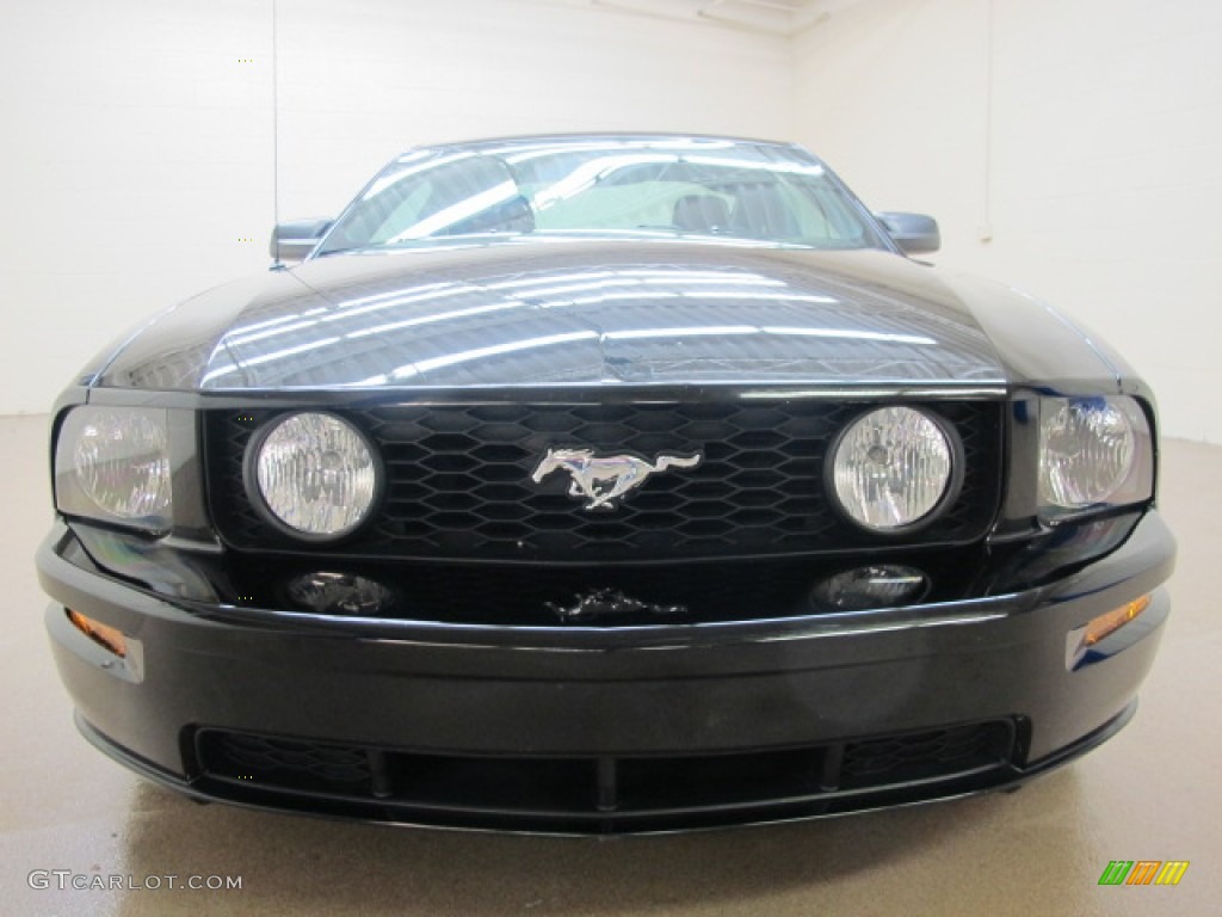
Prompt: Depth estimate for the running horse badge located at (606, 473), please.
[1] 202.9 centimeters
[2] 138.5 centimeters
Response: 1

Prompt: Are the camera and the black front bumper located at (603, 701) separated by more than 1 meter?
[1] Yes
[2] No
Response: 1

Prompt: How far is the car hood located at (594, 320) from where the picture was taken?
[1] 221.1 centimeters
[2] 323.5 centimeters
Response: 1

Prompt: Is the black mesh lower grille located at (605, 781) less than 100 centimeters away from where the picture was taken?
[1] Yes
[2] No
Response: 2

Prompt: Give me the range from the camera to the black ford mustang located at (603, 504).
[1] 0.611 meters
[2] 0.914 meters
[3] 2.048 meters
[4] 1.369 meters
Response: 3

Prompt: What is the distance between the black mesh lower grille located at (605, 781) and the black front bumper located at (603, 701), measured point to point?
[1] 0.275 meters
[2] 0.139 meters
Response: 2

